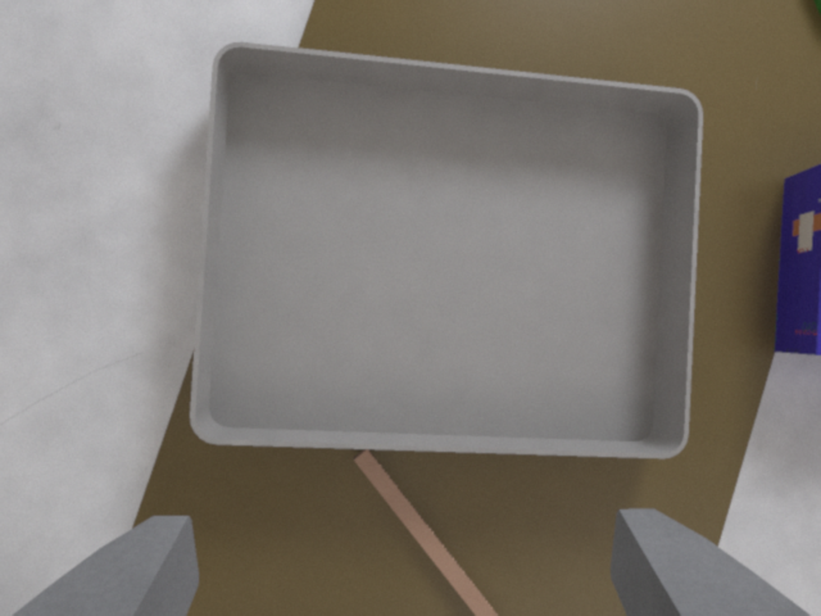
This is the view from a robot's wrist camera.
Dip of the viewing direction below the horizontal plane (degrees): 83 deg
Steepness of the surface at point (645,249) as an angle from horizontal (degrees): 0 deg
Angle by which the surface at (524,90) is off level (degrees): 90 deg
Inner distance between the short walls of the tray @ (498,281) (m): 0.221 meters
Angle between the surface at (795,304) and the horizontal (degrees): 82 deg
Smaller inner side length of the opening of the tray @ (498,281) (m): 0.169 meters
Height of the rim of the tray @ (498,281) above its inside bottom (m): 0.029 meters
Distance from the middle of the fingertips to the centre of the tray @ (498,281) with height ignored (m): 0.076 meters
